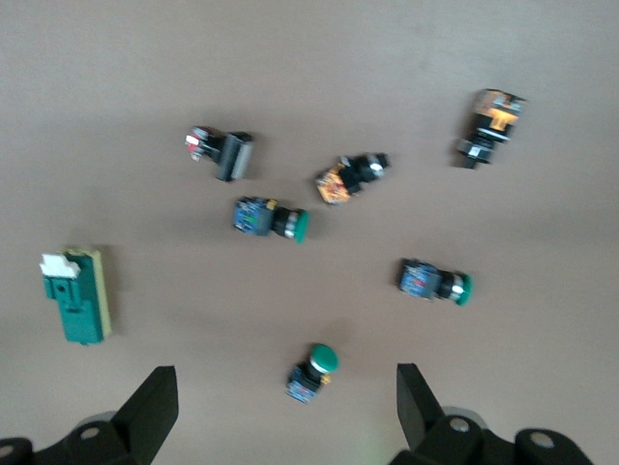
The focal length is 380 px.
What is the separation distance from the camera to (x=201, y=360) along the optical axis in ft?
1.672

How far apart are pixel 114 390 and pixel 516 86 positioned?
637mm

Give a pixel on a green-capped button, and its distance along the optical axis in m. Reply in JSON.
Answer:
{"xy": [312, 373], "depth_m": 0.476}

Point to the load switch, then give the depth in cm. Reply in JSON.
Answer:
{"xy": [73, 295], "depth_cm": 43.1}

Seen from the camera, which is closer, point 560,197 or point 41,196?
point 560,197

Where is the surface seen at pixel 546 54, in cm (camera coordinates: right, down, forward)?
(22.6, -17.2, 35.6)

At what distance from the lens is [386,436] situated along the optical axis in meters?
0.543

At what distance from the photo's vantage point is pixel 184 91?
384mm

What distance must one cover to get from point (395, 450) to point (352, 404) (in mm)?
110

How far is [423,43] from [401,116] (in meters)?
0.070

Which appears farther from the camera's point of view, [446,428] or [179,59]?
[179,59]

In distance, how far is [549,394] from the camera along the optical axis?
50.2 cm

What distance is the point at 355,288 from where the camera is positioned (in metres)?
0.458

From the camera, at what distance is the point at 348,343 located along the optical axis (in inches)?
19.19

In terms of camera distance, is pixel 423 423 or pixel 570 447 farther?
pixel 423 423

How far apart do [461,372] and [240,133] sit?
412mm

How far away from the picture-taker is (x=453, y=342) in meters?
0.479

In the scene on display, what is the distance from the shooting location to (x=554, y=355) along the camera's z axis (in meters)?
0.479

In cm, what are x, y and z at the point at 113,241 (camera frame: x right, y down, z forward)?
(-24.0, 0.9, 45.0)
